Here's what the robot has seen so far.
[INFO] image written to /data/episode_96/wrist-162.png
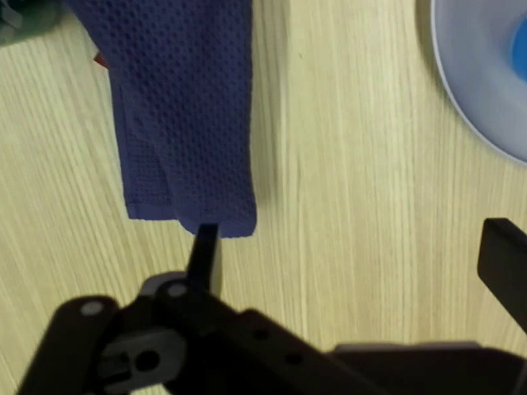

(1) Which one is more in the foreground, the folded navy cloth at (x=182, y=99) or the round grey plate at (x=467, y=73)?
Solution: The folded navy cloth
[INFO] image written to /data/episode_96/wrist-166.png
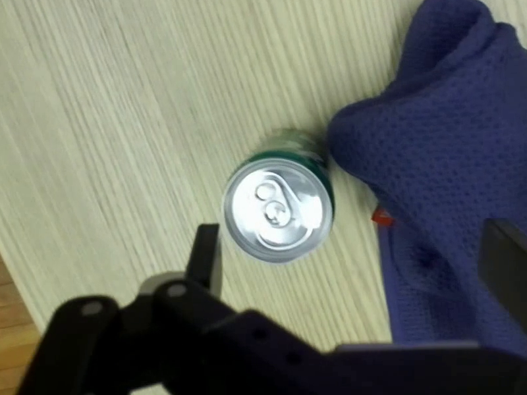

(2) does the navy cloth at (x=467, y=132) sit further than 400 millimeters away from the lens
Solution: Nope
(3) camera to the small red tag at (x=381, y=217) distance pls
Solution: 315 millimeters
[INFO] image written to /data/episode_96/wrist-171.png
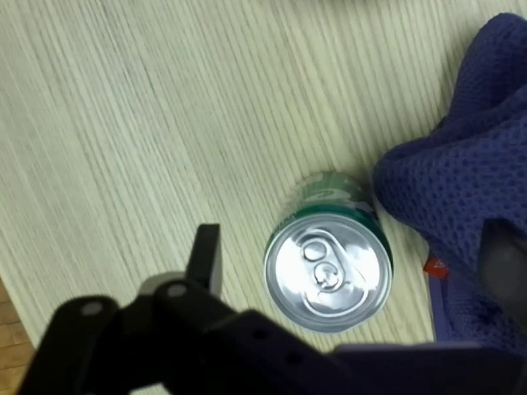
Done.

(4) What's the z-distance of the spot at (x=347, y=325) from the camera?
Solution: 208 millimeters
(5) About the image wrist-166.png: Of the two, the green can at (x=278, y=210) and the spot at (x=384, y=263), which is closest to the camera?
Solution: The green can at (x=278, y=210)
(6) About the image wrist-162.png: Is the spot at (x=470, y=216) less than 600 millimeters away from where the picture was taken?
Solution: Yep
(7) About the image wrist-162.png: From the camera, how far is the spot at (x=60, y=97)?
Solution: 348 millimeters
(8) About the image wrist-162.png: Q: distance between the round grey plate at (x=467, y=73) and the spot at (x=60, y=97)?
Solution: 292 millimeters
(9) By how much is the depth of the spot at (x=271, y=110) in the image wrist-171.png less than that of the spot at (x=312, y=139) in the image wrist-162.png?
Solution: 68 millimeters
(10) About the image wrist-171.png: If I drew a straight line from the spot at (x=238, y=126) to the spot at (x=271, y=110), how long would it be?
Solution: 23 millimeters
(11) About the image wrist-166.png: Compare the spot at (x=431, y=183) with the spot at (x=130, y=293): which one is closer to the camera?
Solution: The spot at (x=431, y=183)
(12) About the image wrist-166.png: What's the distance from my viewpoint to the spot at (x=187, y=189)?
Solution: 346 millimeters
